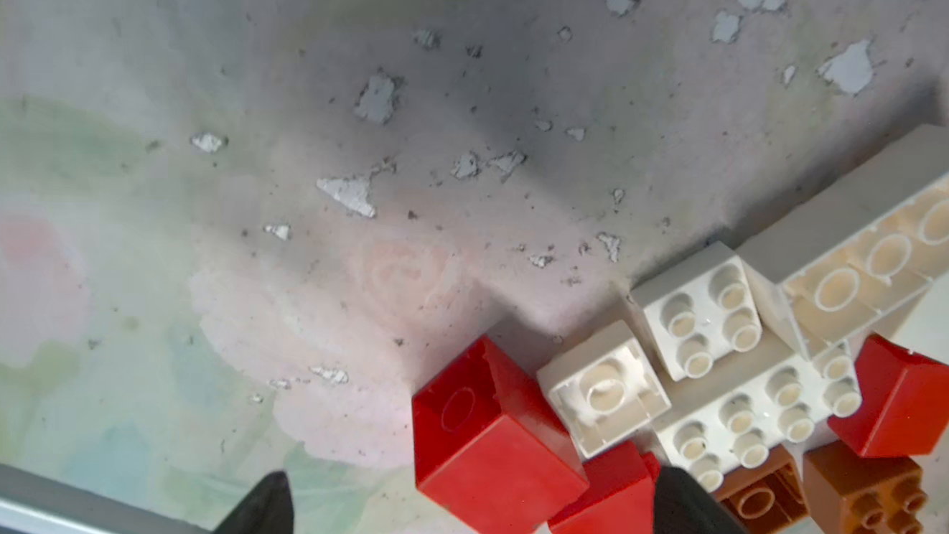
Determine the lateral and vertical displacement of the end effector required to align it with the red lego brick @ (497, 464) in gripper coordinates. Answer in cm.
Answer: 0.8 centimetres to the right and 2.4 centimetres down
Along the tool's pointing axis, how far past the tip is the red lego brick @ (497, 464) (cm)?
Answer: roughly 2.4 centimetres
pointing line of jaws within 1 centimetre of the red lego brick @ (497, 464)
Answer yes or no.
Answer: no
